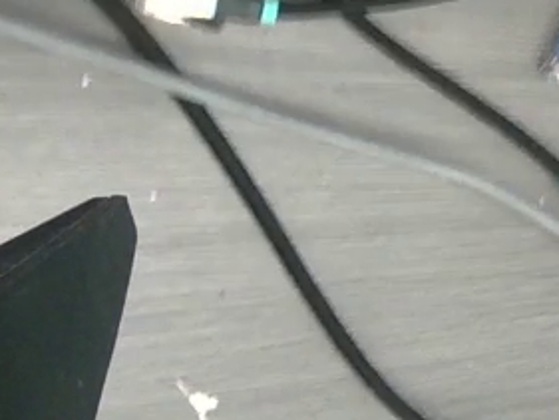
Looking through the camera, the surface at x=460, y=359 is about 38.1 cm away.
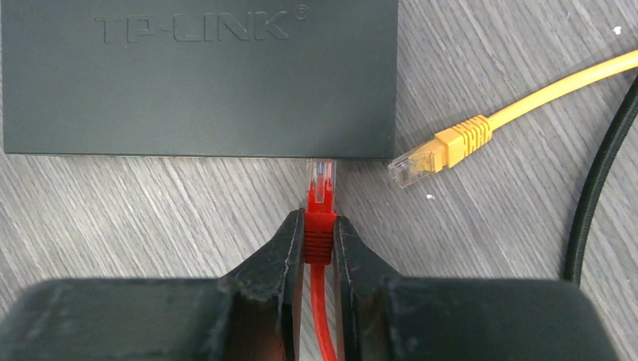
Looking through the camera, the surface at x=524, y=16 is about 14.1 cm away.
